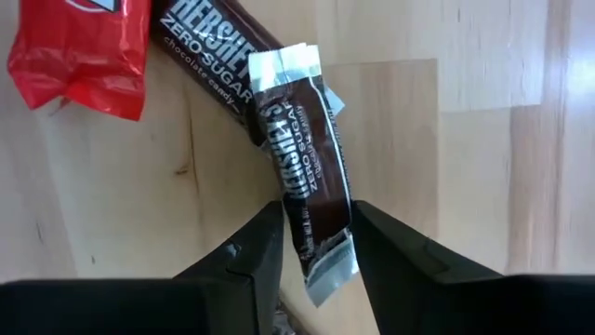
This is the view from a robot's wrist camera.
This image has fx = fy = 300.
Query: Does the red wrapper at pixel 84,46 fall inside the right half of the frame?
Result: No
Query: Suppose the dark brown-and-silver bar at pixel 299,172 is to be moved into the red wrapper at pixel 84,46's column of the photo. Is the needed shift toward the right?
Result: No
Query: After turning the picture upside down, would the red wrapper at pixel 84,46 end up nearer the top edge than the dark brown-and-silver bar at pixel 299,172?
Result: No
